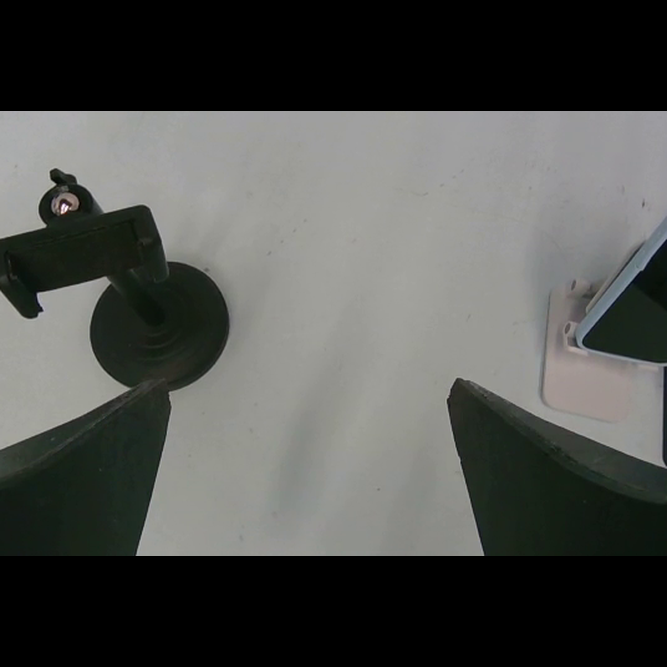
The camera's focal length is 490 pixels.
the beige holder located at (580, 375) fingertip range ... 324 mm.
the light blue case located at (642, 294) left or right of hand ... Right.
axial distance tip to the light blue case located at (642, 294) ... 133 mm.
